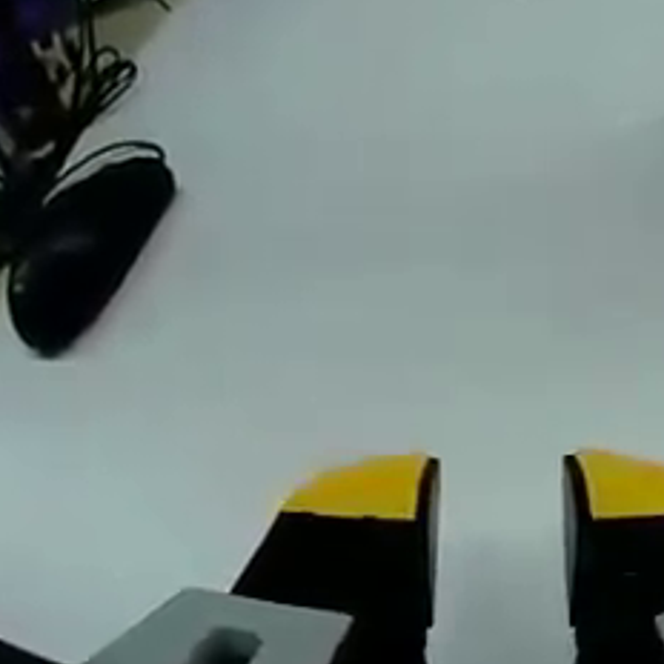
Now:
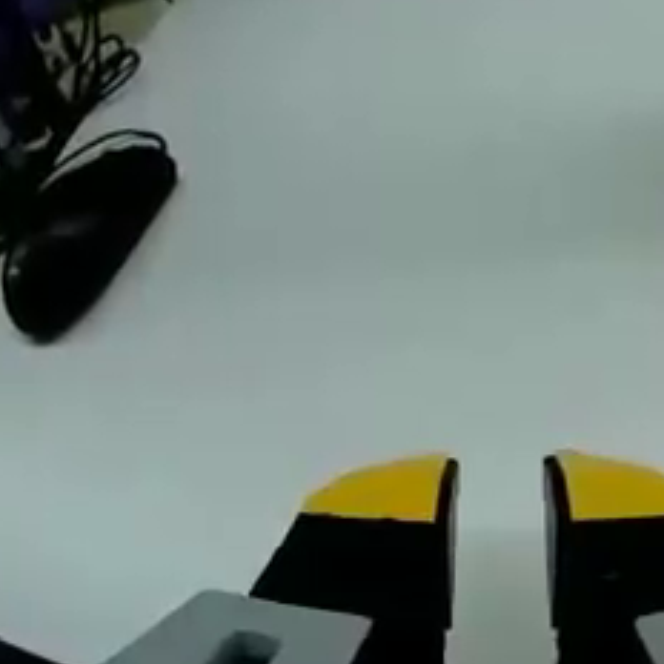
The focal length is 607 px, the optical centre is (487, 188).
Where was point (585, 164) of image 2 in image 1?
[580, 163]
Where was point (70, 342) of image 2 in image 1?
[76, 354]
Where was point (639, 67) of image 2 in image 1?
[633, 62]
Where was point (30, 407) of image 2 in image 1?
[40, 421]
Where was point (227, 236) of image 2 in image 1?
[228, 245]
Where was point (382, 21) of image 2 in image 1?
[376, 23]
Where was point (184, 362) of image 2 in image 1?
[189, 372]
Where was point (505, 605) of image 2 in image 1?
[505, 605]
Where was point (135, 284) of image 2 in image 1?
[139, 296]
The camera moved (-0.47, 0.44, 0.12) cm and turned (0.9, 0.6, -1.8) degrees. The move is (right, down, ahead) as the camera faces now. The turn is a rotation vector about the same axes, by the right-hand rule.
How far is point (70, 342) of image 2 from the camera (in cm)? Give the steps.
Match in image 1: (76, 354)
Lens distortion: too large to triangulate
Depth: about 20.8 cm
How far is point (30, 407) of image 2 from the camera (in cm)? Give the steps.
Match in image 1: (40, 421)
Lens distortion: too large to triangulate
Depth: about 18.3 cm
